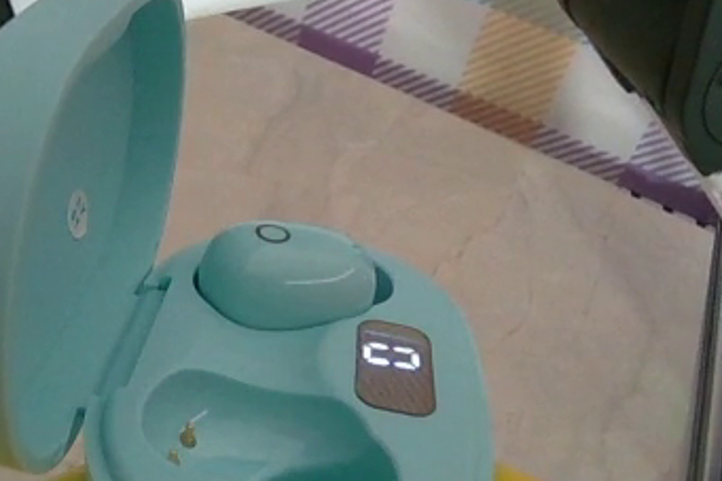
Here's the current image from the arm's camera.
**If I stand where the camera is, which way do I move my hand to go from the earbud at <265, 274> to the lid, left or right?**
Left.

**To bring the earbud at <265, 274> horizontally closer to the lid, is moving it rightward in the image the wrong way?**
Yes.

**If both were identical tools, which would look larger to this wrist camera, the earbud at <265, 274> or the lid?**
The lid.

